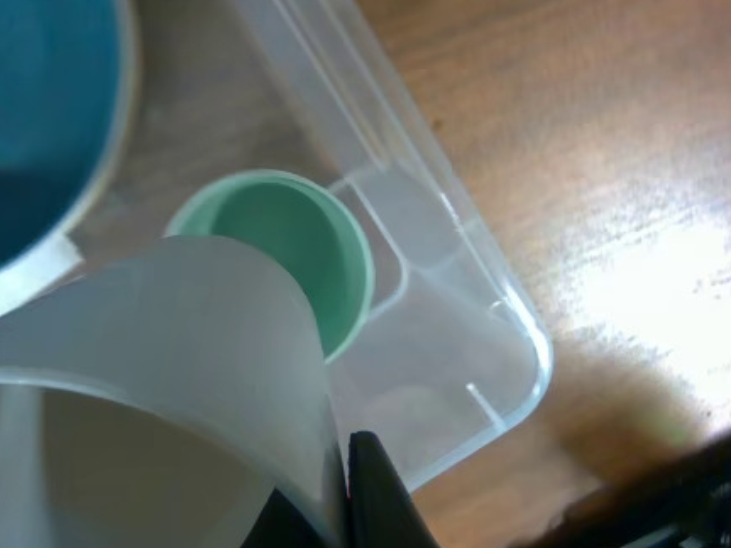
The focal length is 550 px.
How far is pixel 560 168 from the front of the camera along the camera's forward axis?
325mm

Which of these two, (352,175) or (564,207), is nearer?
(352,175)

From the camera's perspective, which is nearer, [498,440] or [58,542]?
[58,542]

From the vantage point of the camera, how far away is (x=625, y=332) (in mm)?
356

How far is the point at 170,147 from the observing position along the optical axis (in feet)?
0.946

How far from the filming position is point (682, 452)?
38.4cm

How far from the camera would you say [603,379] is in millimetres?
361

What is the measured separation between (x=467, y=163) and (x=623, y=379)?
0.178 meters

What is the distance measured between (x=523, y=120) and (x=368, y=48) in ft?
0.320

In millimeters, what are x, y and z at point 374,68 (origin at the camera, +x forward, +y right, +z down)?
(296, 5, -111)

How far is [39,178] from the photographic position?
0.822 feet

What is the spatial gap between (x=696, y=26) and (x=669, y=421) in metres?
0.250

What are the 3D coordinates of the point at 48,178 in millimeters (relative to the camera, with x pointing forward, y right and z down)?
(248, -148, -44)

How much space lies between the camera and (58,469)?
4.67 inches

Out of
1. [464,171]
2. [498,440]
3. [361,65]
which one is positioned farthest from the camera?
[498,440]

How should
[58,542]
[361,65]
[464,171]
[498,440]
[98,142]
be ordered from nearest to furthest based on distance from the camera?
[58,542] < [98,142] < [361,65] < [464,171] < [498,440]

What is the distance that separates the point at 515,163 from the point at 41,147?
0.249 m

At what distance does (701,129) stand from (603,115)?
6.4 centimetres

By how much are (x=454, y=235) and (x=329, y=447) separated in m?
0.248

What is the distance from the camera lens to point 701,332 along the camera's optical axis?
364 millimetres

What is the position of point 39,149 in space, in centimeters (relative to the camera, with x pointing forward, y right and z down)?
(25.3, -15.5, -5.9)

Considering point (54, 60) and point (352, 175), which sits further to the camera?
point (352, 175)

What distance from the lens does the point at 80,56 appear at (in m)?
0.239
